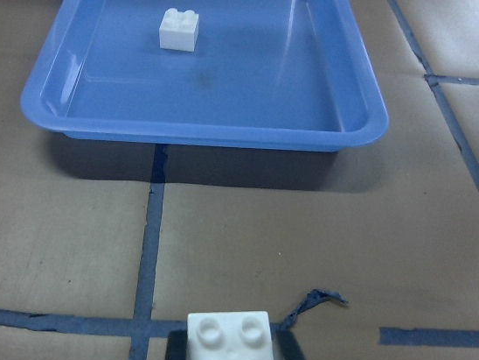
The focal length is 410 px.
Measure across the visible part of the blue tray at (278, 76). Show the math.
Real size ≈ 26.4 cm
Edges: (31, 75), (373, 75)
Size in pixels = 373 - 31 = 342 px
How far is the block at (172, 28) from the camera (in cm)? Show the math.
Real size ≈ 3.5 cm
Edges: (159, 27), (197, 31)
Size in pixels = sqrt((197 - 159)^2 + (31 - 27)^2) = 38 px
Depth = focal length * real size / size in pixels = 410 * 3.5 / 38 = 37.8 cm
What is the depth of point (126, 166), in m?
0.297
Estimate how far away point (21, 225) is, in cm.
26.5
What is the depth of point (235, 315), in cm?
15.7
